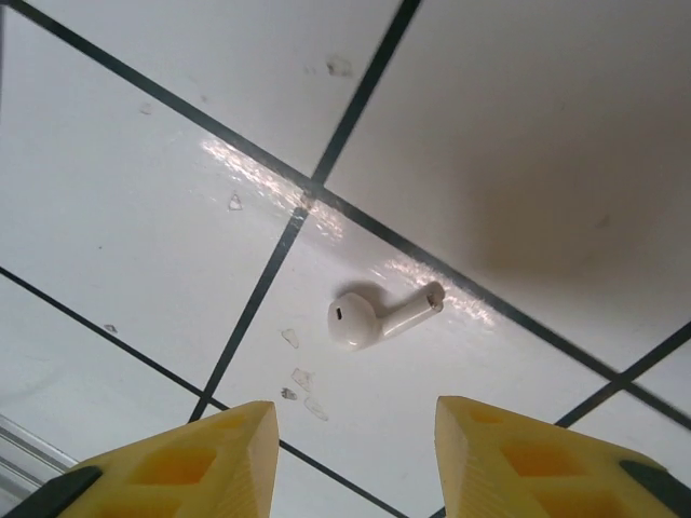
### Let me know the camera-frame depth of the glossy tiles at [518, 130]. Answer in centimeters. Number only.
9.5

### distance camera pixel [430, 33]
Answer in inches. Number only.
3.6

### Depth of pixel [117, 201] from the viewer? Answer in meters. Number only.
0.134

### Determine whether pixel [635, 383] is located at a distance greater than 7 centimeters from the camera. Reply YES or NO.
YES.

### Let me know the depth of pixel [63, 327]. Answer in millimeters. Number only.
171

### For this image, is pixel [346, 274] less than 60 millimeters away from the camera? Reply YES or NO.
NO.

